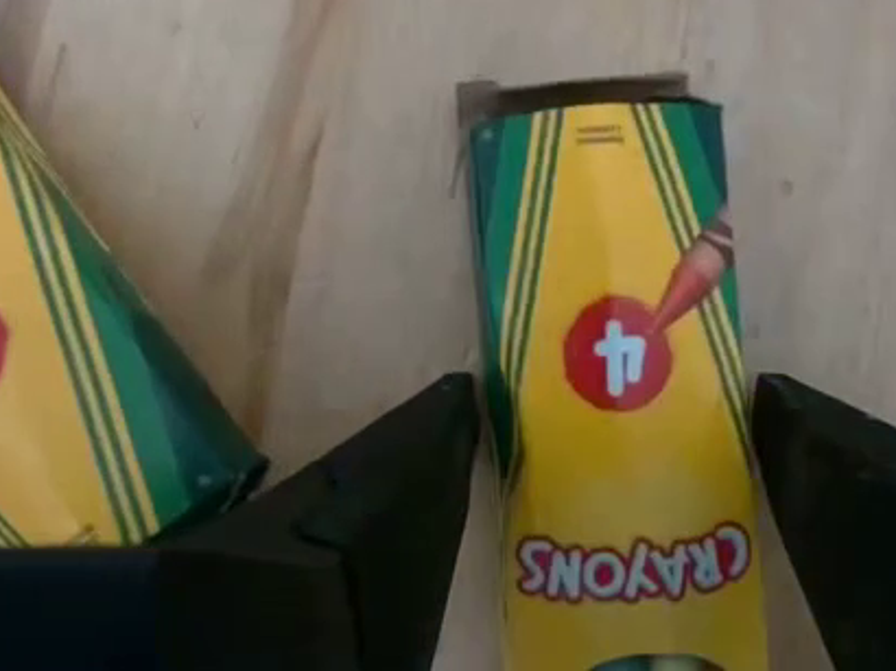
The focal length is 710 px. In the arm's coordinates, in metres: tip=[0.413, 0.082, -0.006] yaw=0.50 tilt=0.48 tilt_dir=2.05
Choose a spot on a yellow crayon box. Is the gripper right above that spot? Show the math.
Yellow crayon box: at (599, 219)
Where the gripper would land: (613, 397)
Offset right in the image ≈ -0.004 m
Offset up in the image ≈ 0.025 m
Image right, in the arm's axes = (cos(yaw), sin(yaw)) = (cos(0.50), sin(0.50)) = (0.878, 0.479)
Image up, in the arm's axes = (-sin(yaw), cos(yaw)) = (-0.479, 0.878)
Move = offset right × image right + offset up × image up = -0.004 × (0.878, 0.479) + 0.025 × (-0.479, 0.878) = (-0.015, 0.020) m
Goal = tip + move = (0.413, 0.082) + (-0.015, 0.020) = (0.398, 0.102) m
Distance to move = √((-0.015)² + 0.020²) = 0.025 m
Lined up (within 0.02 m)? 0.025 ≥ 0.02, so no
